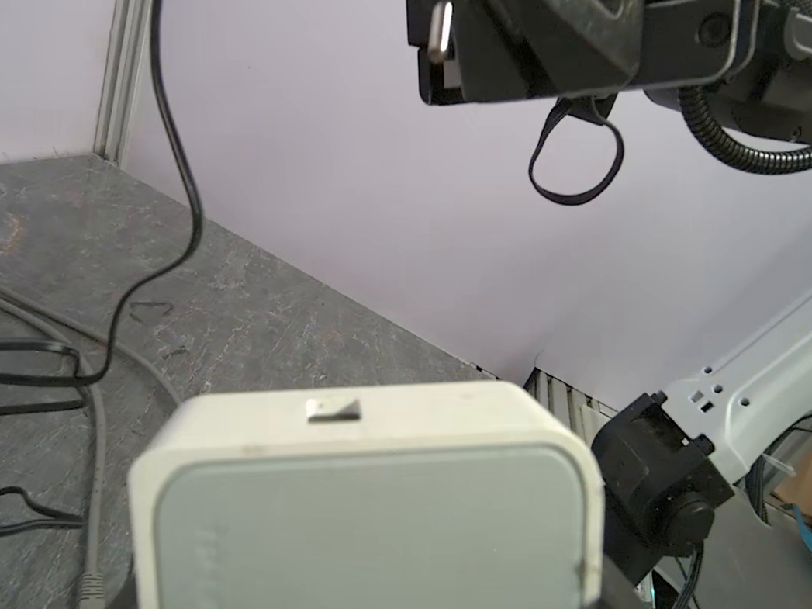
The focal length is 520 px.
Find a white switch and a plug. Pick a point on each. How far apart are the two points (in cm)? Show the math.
White switch: at (367, 562), depth ≈ 7.5 cm
Plug: at (441, 1), depth ≈ 9.9 cm
Gap across the image ≈ 8.9 cm
Depth gap = 9.9 - 7.5 = 2.4 cm
Total distance = √(gap across the image² + depth gap²) = √(8.9² + 2.4²) = 9.2 cm
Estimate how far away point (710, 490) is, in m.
0.37
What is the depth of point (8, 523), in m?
0.30
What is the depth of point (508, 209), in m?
0.69
